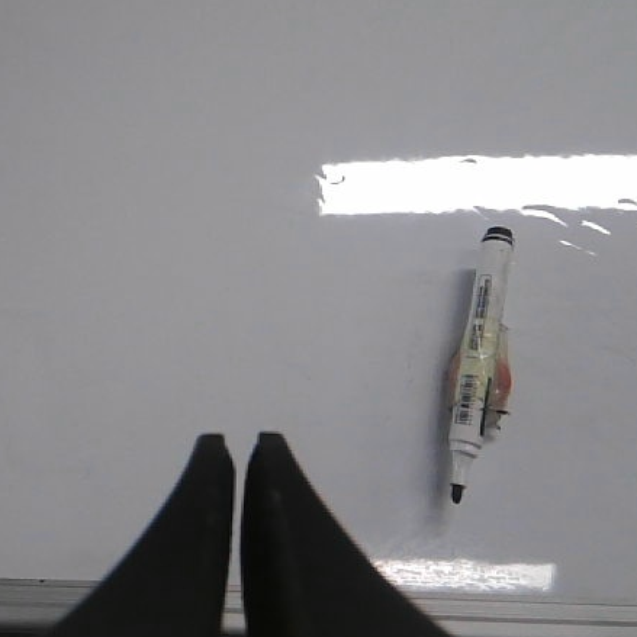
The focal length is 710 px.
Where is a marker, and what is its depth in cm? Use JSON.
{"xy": [481, 376], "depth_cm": 33.2}
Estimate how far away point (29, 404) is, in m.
0.346
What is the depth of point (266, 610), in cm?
8.3
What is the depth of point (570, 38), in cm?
43.8
